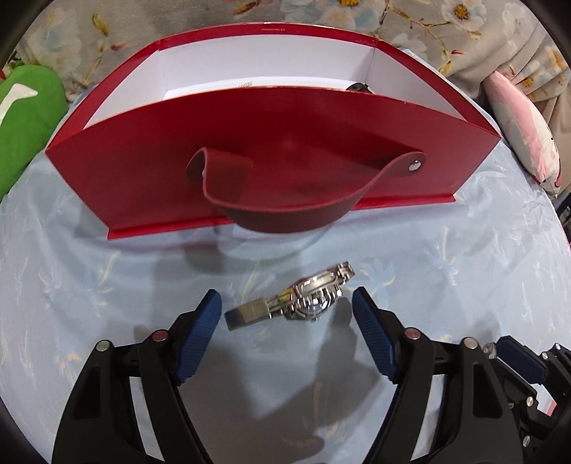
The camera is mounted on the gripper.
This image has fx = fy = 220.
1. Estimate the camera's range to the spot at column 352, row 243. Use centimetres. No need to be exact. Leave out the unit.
15
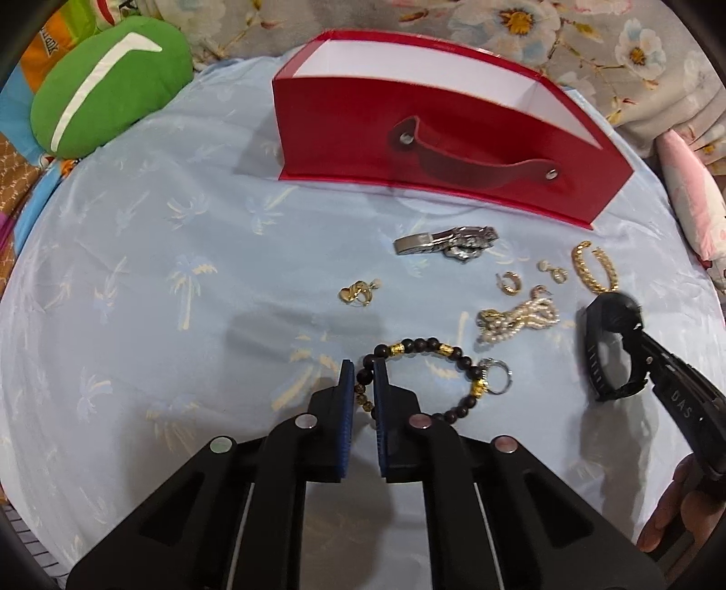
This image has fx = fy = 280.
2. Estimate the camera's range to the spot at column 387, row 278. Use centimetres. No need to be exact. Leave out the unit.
18
